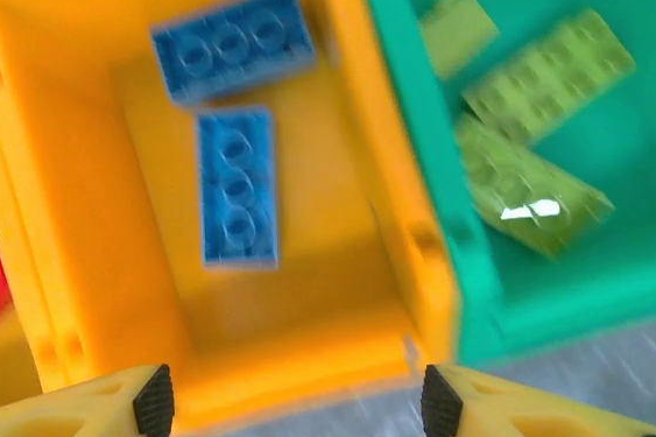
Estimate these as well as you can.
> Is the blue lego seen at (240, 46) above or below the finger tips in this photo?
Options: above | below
above
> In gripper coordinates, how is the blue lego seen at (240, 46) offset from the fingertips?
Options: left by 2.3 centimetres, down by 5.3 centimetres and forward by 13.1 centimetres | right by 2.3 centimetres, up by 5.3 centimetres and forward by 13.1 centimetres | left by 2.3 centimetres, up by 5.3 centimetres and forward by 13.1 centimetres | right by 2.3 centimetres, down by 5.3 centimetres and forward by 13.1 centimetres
left by 2.3 centimetres, up by 5.3 centimetres and forward by 13.1 centimetres
